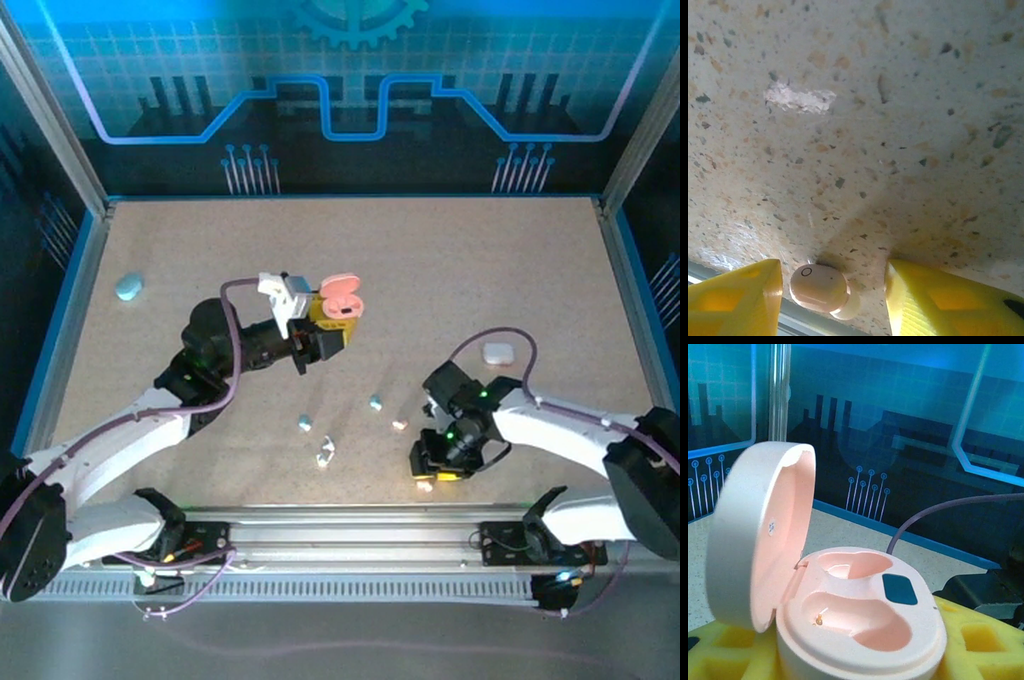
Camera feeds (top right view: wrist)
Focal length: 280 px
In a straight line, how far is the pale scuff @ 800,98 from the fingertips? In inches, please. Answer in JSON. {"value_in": 2.3}
